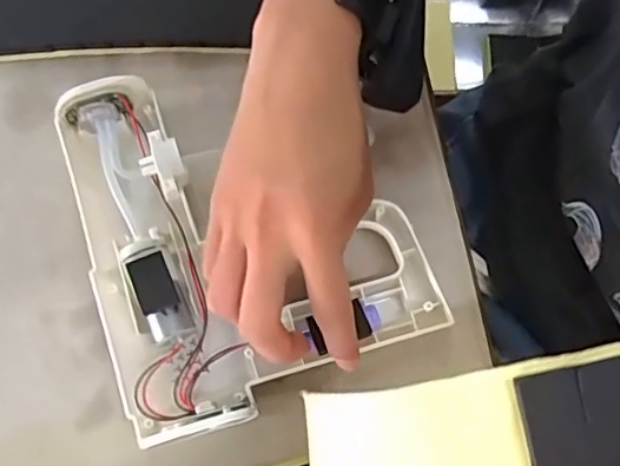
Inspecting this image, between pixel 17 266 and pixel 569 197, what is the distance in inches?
13.82

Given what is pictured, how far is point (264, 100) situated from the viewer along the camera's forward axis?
305mm

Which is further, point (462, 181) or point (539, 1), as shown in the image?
point (539, 1)

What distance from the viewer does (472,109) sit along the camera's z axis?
1.742 feet

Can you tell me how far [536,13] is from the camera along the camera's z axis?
123.0cm

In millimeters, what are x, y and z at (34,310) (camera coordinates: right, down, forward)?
(-163, 46, 402)

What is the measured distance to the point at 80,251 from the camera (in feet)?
1.346

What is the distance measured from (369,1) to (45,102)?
240mm

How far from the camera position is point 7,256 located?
15.86 inches

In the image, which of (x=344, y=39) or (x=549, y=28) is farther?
(x=549, y=28)

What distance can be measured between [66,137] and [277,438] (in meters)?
0.222

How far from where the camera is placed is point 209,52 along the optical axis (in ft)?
1.431

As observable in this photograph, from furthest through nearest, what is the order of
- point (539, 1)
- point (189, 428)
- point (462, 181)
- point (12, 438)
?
1. point (539, 1)
2. point (462, 181)
3. point (12, 438)
4. point (189, 428)

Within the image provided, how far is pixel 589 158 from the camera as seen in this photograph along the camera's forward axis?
42.0 cm

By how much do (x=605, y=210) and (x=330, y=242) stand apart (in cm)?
20.8

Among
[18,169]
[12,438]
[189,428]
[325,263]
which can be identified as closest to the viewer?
[325,263]

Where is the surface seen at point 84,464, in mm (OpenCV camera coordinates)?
(-125, 127, 379)

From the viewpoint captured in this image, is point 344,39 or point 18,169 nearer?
point 344,39

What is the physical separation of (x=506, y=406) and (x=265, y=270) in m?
0.119

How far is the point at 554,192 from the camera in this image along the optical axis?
438 millimetres

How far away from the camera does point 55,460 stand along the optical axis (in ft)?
1.244

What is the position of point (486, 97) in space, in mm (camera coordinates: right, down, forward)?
(143, -110, 516)
